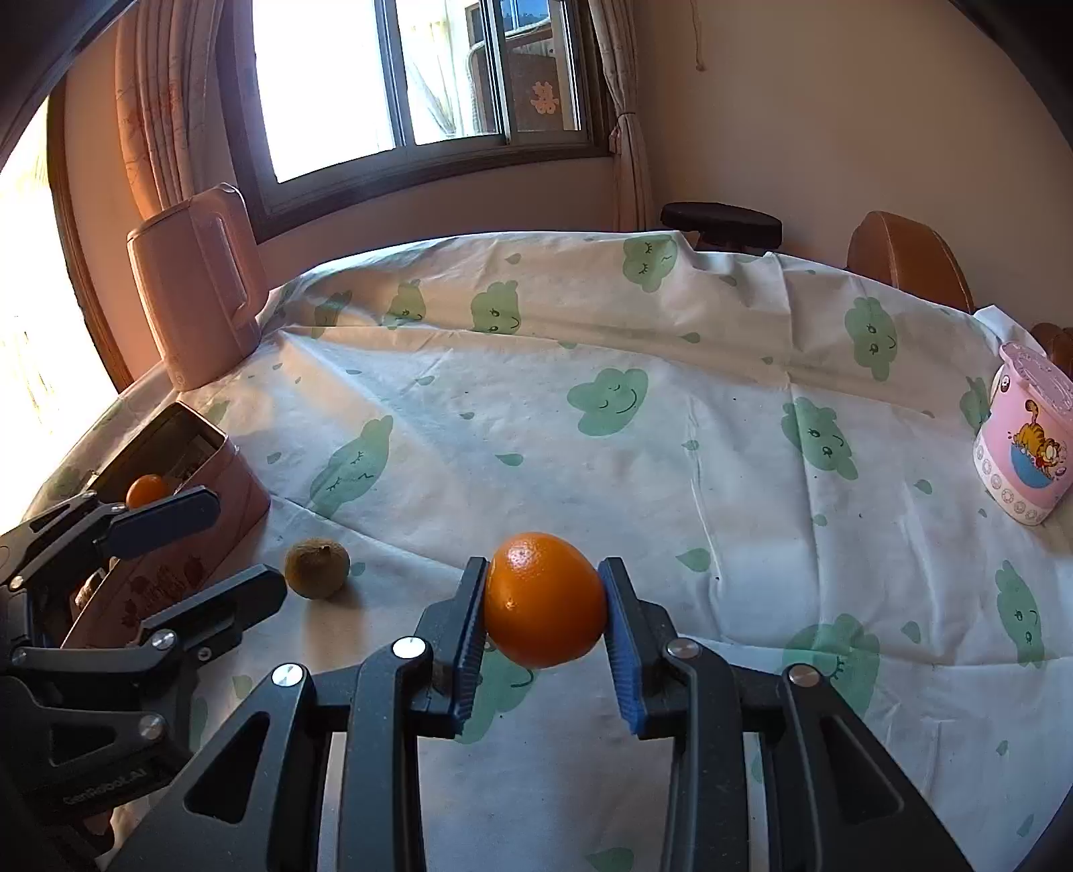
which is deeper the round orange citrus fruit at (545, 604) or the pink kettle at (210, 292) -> I think the pink kettle.
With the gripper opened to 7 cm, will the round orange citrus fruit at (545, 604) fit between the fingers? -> Yes.
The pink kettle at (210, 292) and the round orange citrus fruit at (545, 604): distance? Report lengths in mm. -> Close to 476 mm.
